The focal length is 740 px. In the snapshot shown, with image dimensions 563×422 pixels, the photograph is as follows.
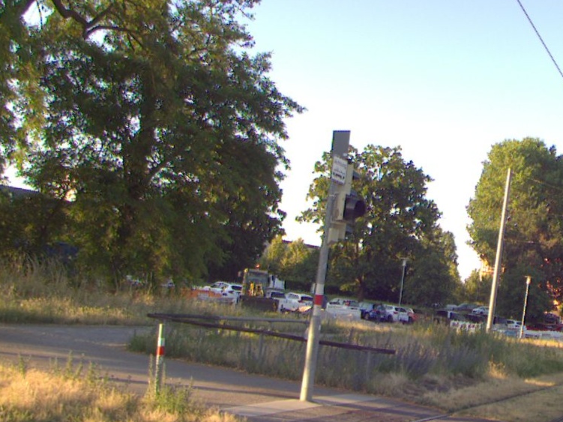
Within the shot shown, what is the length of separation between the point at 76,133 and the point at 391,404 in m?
18.7

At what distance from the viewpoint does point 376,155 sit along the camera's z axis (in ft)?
231

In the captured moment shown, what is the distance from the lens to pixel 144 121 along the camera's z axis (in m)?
29.8

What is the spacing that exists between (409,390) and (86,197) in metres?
18.6

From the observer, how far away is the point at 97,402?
8070 mm

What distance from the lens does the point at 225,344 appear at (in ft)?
47.8

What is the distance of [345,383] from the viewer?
1262cm

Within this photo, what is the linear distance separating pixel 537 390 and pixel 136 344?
9.37 m

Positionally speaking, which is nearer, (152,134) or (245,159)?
(152,134)

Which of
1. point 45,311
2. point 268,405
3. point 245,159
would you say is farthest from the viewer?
point 245,159

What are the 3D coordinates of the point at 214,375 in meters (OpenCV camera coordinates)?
(-1.06, 2.54, 12.01)

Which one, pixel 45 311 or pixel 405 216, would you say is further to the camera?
pixel 405 216

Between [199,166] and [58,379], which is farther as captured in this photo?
[199,166]

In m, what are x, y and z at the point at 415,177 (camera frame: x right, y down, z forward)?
(12.91, -3.17, 70.97)

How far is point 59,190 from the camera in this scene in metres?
29.9

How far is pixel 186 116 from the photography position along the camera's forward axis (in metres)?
31.0

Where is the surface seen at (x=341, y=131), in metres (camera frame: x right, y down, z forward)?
(0.91, -1.10, 11.07)

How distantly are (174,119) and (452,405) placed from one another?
49.6ft

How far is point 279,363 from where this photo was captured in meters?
13.2

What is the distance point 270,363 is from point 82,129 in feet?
45.8

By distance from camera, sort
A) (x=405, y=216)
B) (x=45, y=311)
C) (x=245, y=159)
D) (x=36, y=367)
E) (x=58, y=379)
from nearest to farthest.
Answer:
(x=58, y=379), (x=36, y=367), (x=45, y=311), (x=245, y=159), (x=405, y=216)

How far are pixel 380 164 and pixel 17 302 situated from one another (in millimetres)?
55802

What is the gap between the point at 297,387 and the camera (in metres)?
11.8
